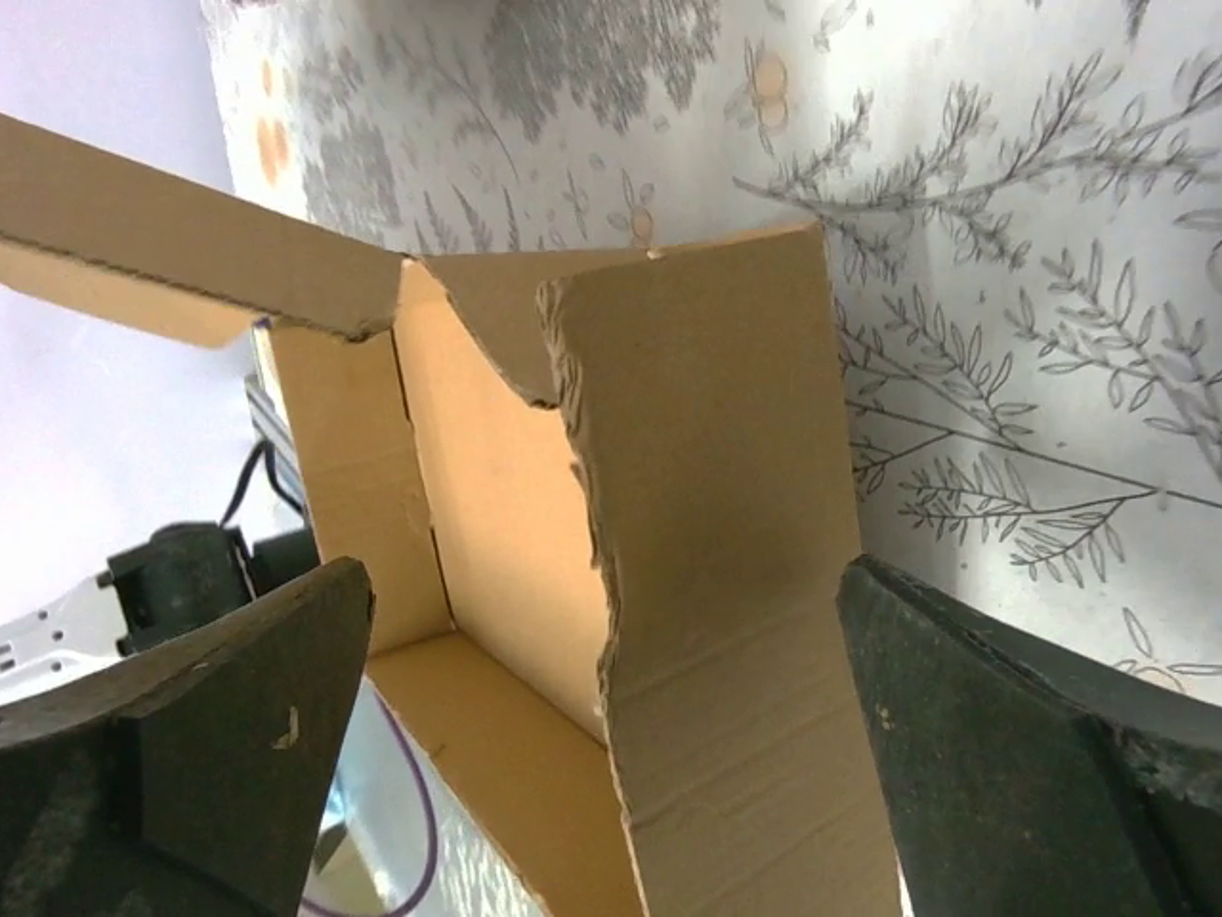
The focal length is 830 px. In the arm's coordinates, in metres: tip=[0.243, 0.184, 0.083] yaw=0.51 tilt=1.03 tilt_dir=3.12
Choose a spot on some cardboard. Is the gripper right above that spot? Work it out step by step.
Cardboard: at (650, 459)
Going straight down, the gripper lands at: (884, 467)
Gap right in the picture ≈ 0.010 m (measured in the arm's xy plane; from this camera angle, the point appears left of the landing spot)
Gap up in the picture ≈ 0.023 m
Picture right, in the arm's axes = (cos(yaw), sin(yaw)) = (cos(0.51), sin(0.51)) = (0.873, 0.488)
Picture up, in the arm's axes = (-sin(yaw), cos(yaw)) = (-0.488, 0.873)
Move = gap right · picture right + gap up · picture up = 0.010 · (0.873, 0.488) + 0.023 · (-0.488, 0.873) = (-0.002, 0.025) m
New position = tip + move = (0.243, 0.184) + (-0.002, 0.025) = (0.241, 0.209) m
Distance to move = √((-0.002)² + 0.025²) = 0.025 m
Lined up (within 0.02 m)? 0.025 ≥ 0.02, so no
